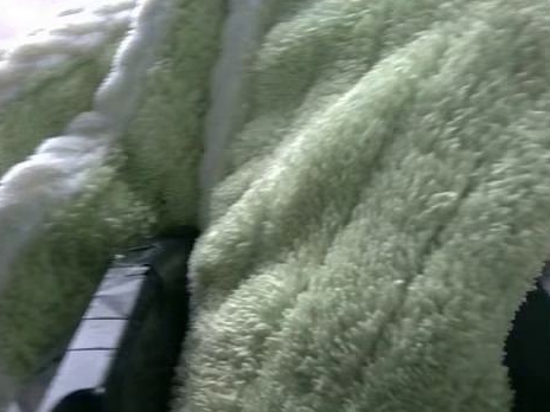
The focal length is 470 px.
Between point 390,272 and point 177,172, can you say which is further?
point 177,172

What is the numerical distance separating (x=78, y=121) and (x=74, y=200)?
0.019m

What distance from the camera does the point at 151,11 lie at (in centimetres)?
8.9

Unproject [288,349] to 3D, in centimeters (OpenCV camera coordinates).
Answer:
(0.2, 1.9, 6.1)

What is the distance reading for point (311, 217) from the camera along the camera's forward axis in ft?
0.225

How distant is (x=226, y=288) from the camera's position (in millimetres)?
70

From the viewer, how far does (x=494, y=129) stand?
0.064 m

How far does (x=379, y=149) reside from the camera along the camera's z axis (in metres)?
0.068

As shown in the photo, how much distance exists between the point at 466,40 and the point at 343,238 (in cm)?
3.5

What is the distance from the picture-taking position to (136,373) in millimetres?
63

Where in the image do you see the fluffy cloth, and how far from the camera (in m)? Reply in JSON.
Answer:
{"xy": [376, 181], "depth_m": 0.067}

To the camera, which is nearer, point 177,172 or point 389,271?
point 389,271

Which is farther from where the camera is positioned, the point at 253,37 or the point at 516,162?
the point at 253,37

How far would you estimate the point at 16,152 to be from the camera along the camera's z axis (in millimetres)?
89

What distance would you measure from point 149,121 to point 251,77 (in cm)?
2.1

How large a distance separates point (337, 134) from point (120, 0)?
2.54 inches

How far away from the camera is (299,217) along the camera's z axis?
6.9cm

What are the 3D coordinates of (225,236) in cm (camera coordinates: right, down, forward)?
(-0.8, 0.5, 7.2)
